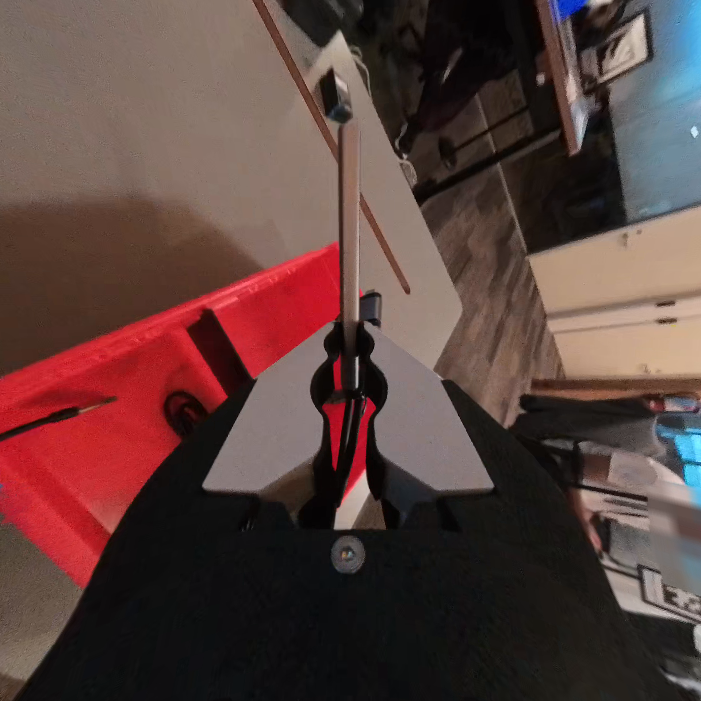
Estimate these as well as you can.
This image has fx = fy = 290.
<question>Which of the bin located at 113,379 or the slim silver hub located at 349,227 is the shorter distance from the camera?</question>
<answer>The slim silver hub</answer>
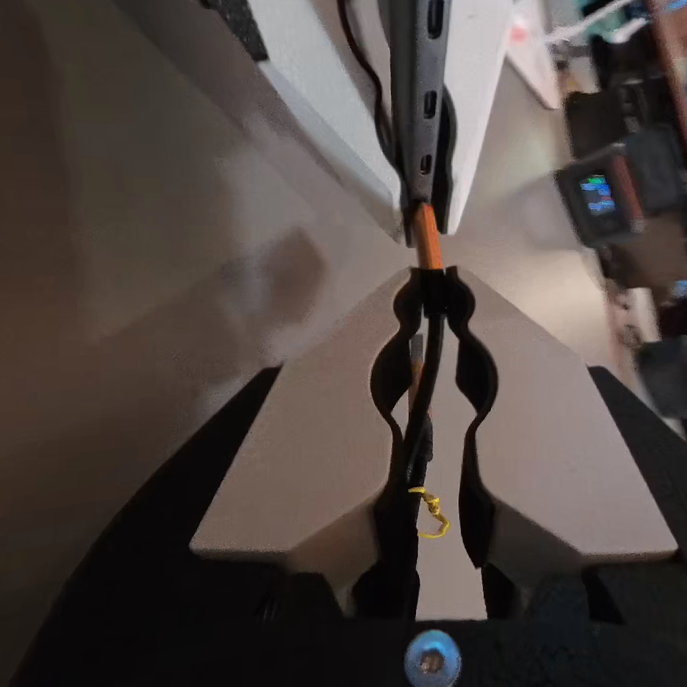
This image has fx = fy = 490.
<question>Which of the surface at 289,562 or the surface at 408,589 is the shorter distance from the camera?</question>
<answer>The surface at 289,562</answer>
